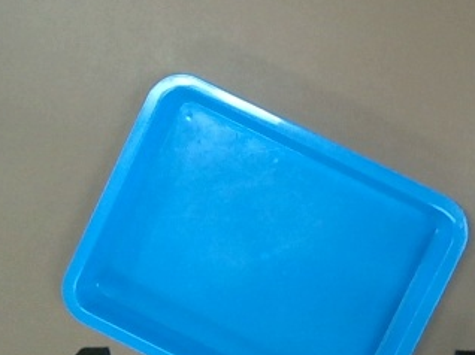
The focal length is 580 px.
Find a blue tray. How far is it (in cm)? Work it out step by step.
Position in the image: (251, 254)
Edges: (107, 183), (419, 336)
Size in the image = √((419 - 107)² + (336 - 183)²) = 347 px
Physical size ≈ 33.2 cm
Depth = focal length · physical size / size in the image = 580 · 33.2 / 347 = 55.5 cm
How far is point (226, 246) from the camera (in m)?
0.58
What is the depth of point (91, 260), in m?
0.56
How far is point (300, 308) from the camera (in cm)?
58.2
